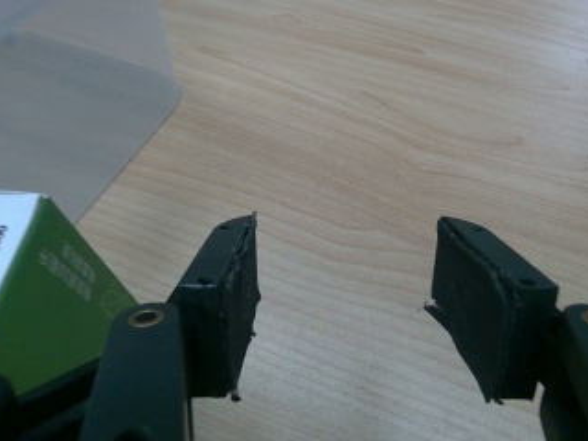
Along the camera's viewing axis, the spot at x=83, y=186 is 0.199 meters out.
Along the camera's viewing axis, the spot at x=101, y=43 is 0.178 meters out.
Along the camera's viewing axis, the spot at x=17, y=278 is 0.085 meters out.
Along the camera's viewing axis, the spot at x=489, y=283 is 0.076 meters out.
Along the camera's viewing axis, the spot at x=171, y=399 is 0.051 meters out.
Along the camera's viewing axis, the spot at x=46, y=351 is 0.097 meters out.
